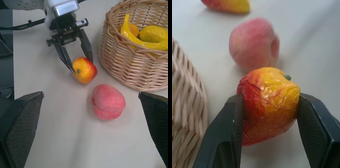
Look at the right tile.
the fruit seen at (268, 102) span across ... 3.4cm
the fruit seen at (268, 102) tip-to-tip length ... 4.9cm
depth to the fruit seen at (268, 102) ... 8.4cm
